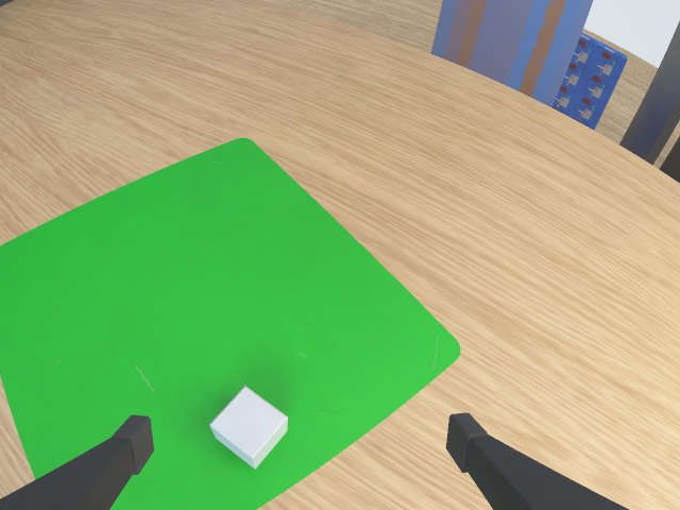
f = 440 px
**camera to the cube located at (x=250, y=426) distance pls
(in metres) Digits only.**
0.216

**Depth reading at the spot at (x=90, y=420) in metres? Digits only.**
0.229

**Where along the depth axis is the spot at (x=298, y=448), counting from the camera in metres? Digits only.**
0.240

